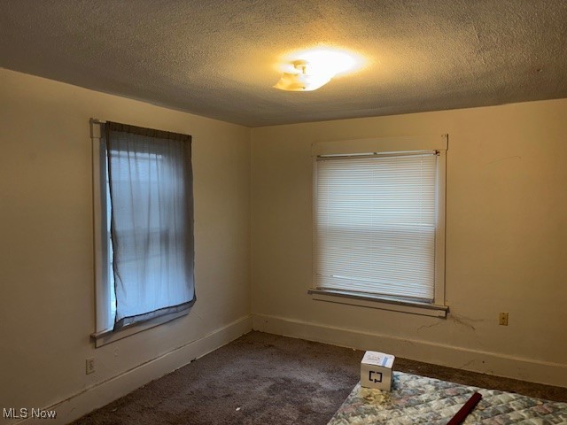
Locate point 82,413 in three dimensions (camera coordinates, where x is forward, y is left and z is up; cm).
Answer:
(263, 132, -133)

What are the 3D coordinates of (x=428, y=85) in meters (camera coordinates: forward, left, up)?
(2.59, -0.94, 0.82)

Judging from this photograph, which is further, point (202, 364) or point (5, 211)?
point (202, 364)

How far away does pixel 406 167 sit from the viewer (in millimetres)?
3496

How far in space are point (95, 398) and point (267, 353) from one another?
149cm

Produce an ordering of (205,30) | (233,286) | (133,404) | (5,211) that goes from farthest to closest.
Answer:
(233,286), (133,404), (5,211), (205,30)

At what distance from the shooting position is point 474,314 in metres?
3.31

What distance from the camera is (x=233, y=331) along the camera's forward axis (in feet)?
13.3

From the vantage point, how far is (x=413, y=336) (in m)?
3.55

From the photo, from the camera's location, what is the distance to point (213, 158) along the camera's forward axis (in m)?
3.75

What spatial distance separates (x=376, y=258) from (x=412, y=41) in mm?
2216

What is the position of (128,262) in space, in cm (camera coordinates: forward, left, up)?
(286, 111, -36)

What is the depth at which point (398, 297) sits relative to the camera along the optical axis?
11.8ft

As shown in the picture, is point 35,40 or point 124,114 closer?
point 35,40

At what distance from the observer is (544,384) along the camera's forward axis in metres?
3.06

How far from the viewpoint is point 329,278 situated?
154 inches

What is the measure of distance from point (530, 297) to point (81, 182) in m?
3.40

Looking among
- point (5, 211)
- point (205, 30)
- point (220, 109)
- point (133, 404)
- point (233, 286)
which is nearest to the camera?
point (205, 30)

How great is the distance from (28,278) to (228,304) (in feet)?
6.45

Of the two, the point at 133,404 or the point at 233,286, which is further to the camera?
the point at 233,286

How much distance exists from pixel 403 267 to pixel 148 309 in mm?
2178

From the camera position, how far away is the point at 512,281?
317cm

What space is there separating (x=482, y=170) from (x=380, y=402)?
2089 mm
